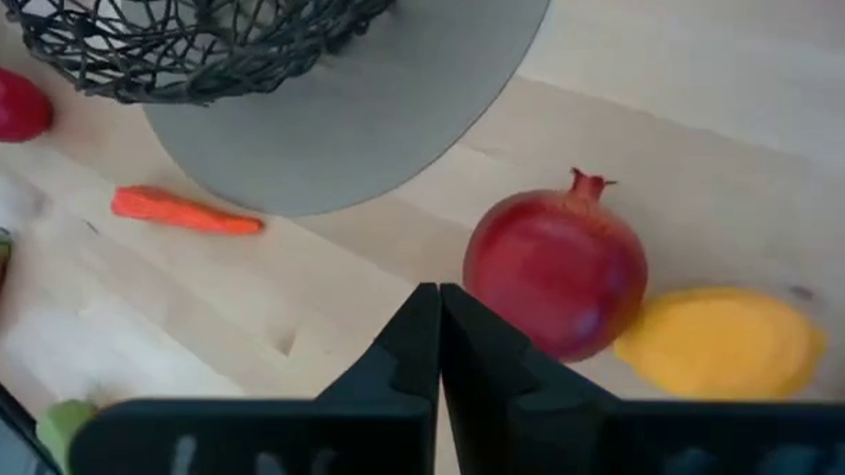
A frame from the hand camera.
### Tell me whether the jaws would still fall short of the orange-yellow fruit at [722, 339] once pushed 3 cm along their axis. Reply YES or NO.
YES.

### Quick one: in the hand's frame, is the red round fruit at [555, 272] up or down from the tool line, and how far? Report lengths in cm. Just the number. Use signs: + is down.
+3.3

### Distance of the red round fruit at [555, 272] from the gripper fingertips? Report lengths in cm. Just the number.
10.2

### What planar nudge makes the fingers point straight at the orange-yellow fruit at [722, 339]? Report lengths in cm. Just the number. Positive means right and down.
+12.3, +5.5

